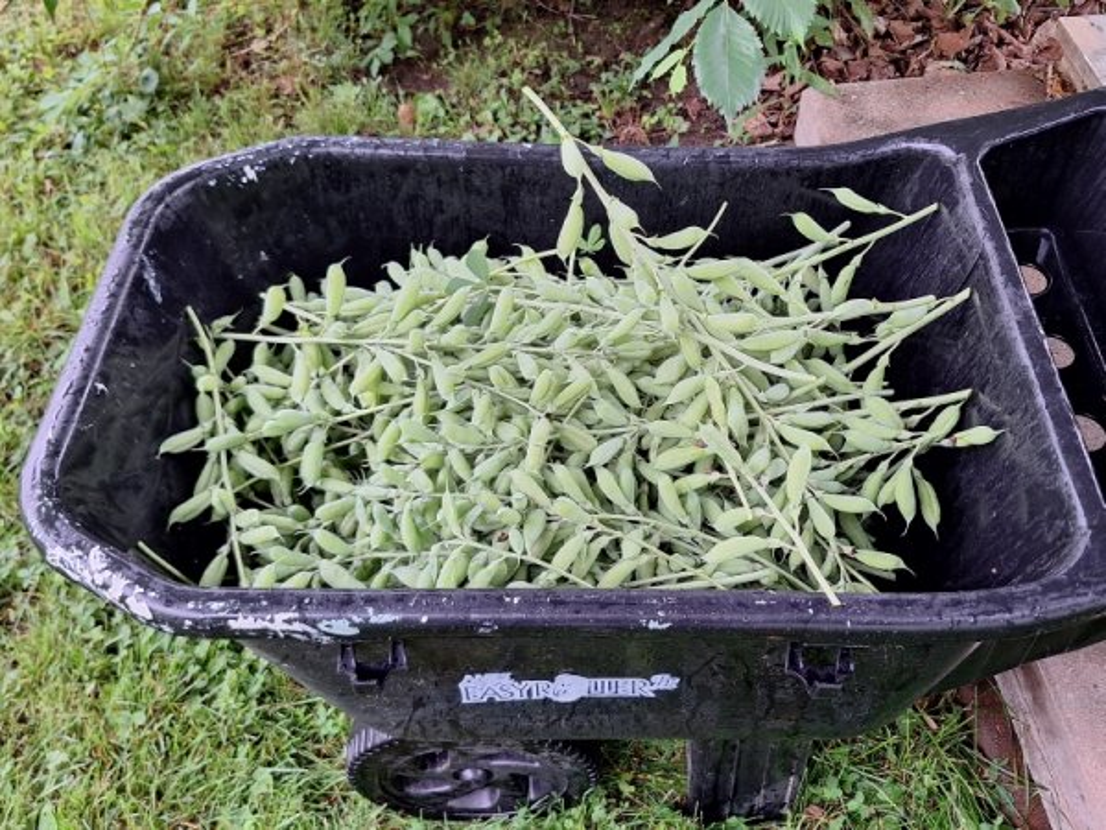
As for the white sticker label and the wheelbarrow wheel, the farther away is the wheelbarrow wheel.
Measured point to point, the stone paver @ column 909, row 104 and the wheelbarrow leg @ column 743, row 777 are 0.8 meters apart.
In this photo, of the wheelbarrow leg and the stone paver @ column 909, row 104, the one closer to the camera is the wheelbarrow leg.
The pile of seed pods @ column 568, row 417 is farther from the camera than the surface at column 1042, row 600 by 0.2 meters.
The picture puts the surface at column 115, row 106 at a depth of 2.2 meters.
